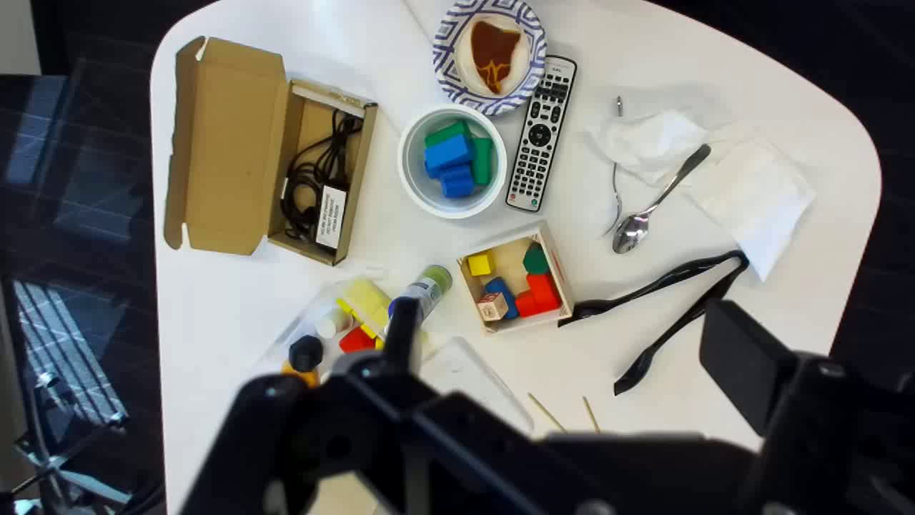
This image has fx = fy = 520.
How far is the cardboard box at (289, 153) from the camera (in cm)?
74.6
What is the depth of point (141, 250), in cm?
204.5
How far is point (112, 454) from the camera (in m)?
2.467
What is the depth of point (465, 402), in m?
0.097
